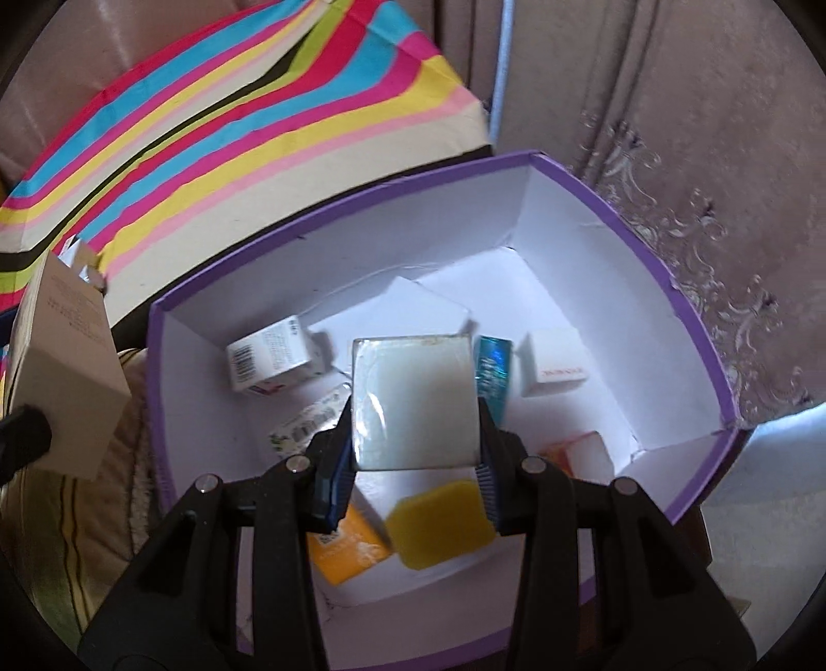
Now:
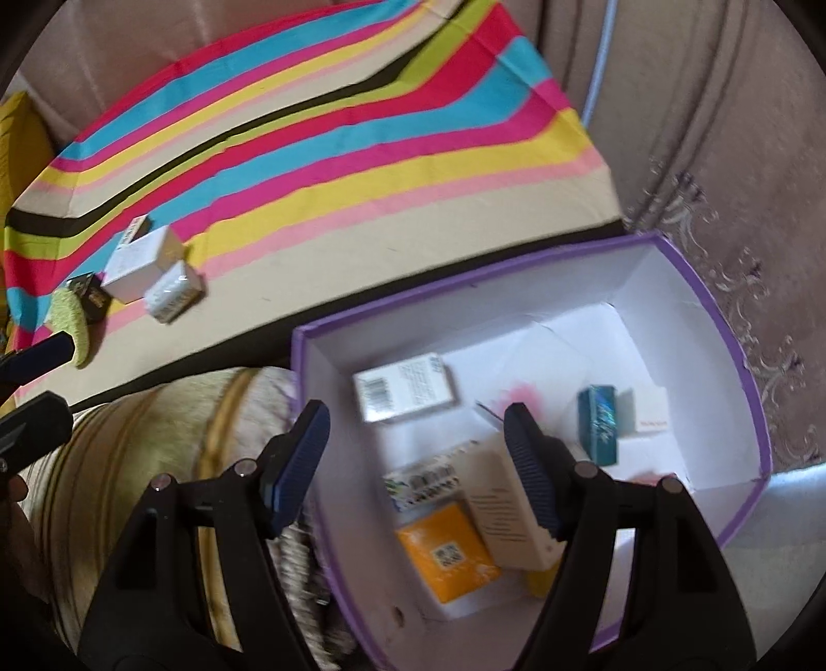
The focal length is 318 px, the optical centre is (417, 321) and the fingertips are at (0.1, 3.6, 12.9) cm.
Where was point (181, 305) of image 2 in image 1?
[83, 303]
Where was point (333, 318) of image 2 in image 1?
[175, 288]
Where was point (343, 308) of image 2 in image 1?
[185, 278]
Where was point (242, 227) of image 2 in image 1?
[136, 230]
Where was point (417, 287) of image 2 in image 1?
[244, 246]
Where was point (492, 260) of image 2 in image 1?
[319, 206]
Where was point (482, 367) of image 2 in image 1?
[357, 328]
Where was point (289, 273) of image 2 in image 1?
[160, 259]
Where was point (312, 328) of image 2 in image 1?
[162, 300]
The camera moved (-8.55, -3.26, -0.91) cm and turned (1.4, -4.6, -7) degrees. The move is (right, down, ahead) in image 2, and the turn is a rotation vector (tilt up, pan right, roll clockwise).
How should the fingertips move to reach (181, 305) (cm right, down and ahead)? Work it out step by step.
Same point in image 1: (83, 303)
Lens distortion: too large to triangulate
Estimated depth ≈ 18.8 cm
Right of the camera ≈ -17.6 cm
Down from the camera ≈ -1.2 cm
From the fingertips = (right, down, depth) - fingertips = (-17.6, -1.2, 18.8) - (0.1, 3.6, 12.9) = (-17.7, -4.8, 5.9) cm
If I closed now, would that point be between the fingertips? no
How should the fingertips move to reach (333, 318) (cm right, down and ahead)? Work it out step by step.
Same point in image 1: (175, 288)
Lens distortion: too large to triangulate
Estimated depth ≈ 17.8 cm
Right of the camera = (x - centre x) * depth / focal length = (333 - 417) * 17.8 / 318 = -4.7 cm
Down from the camera = (y - centre y) * depth / focal length = (318 - 321) * 17.8 / 318 = -0.2 cm
From the fingertips = (right, down, depth) - fingertips = (-4.7, -0.2, 17.8) - (0.1, 3.6, 12.9) = (-4.8, -3.8, 4.9) cm
If I closed now, would that point be between the fingertips? no
